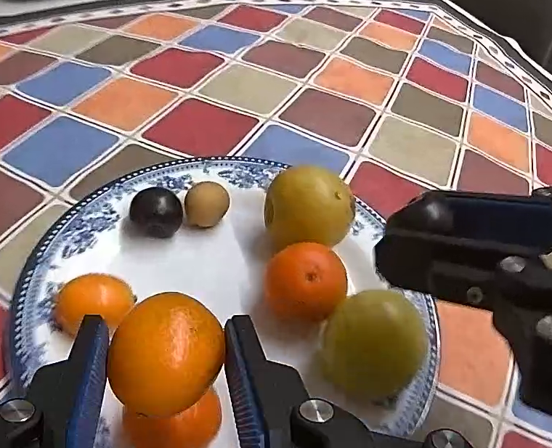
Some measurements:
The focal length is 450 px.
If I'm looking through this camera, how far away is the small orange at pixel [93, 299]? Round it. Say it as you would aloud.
nineteen centimetres

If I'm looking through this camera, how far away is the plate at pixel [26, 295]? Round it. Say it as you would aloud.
twenty centimetres

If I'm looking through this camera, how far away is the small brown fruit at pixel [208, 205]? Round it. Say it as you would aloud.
twenty-five centimetres

